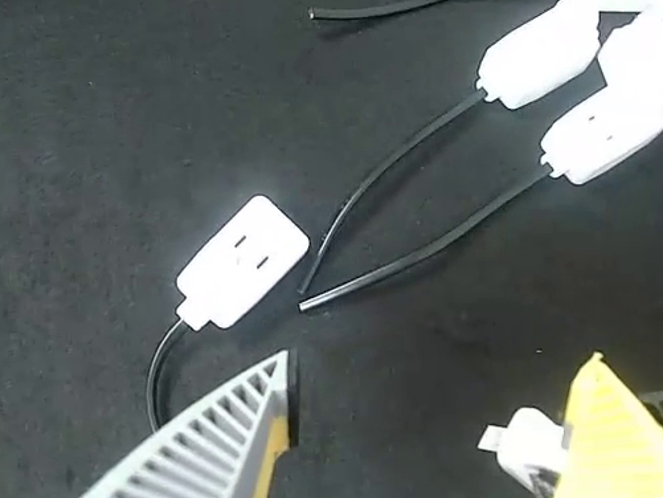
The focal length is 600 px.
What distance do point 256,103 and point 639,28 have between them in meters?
0.179

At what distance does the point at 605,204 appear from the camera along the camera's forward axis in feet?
0.887

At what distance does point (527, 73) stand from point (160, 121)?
0.167 metres

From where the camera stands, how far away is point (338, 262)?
0.255 meters

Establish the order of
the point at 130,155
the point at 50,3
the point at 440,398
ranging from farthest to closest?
the point at 50,3
the point at 130,155
the point at 440,398

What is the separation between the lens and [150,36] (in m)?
0.291

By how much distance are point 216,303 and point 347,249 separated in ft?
0.202

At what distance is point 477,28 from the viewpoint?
0.990 feet

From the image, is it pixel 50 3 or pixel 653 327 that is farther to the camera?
pixel 50 3

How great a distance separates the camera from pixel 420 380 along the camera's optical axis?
239mm

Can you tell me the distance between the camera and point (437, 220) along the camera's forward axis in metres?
0.264

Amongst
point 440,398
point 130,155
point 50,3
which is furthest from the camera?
point 50,3

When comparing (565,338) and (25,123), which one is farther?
(25,123)

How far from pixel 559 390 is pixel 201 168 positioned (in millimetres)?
177

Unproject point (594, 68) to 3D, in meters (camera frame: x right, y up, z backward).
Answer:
(0.127, 0.087, -0.296)

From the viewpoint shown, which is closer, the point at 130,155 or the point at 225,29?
the point at 130,155

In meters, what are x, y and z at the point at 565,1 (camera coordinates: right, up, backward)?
(0.105, 0.111, -0.276)

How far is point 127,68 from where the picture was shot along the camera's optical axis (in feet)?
0.932

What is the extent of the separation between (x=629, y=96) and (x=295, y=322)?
0.181 m

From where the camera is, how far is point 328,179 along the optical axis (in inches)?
10.58

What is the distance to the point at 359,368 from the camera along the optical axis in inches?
9.44

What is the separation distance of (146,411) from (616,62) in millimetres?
252

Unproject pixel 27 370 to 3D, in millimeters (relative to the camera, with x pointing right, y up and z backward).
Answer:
(-119, -47, -234)
